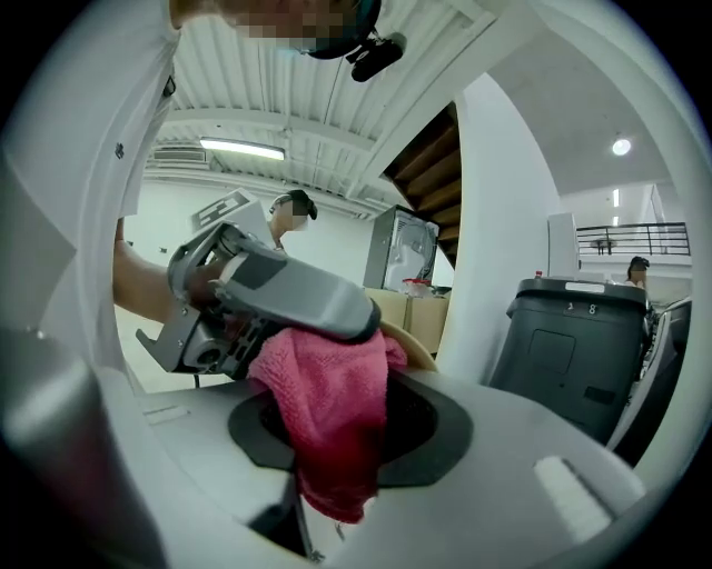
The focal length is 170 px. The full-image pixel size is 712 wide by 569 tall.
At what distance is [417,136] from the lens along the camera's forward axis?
1406 mm

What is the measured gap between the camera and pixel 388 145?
55.65 inches

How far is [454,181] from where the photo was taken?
1574 millimetres

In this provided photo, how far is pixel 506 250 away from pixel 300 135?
7.609ft

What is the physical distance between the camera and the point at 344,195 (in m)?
3.157

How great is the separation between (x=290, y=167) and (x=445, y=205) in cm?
253.0

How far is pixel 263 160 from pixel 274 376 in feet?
11.314

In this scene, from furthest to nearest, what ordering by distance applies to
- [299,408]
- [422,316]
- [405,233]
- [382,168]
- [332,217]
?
[332,217] → [382,168] → [405,233] → [422,316] → [299,408]

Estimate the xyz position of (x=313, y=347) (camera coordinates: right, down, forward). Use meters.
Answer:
(-0.020, 0.031, 0.077)

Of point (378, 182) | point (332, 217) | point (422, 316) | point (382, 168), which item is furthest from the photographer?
point (332, 217)

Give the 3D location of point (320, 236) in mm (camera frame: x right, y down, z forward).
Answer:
(-688, -943, 3271)

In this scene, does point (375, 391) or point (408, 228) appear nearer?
point (375, 391)

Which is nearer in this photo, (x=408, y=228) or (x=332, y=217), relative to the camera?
(x=408, y=228)

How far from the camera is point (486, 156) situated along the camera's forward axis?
0.648 metres

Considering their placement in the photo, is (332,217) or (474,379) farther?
(332,217)

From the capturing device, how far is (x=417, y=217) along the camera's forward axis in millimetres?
1554

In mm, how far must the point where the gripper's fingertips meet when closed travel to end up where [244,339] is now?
97

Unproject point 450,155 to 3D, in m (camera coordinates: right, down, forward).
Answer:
(0.962, -1.299, 1.318)

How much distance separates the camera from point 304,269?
3.38 inches

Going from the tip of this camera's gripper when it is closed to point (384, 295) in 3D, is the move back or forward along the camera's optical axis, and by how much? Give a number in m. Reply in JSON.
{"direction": "forward", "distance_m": 0.763}

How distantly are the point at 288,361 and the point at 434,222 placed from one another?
6.200ft

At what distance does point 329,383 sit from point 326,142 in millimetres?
2363

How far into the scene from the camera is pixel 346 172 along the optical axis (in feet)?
7.919

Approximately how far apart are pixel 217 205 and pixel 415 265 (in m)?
1.583

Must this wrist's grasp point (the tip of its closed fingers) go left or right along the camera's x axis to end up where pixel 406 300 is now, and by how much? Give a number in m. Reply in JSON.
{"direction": "right", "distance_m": 0.230}

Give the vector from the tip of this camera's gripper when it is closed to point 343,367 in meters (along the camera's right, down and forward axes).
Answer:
(0.001, -0.011, -0.029)

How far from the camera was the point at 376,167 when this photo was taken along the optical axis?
1820 millimetres
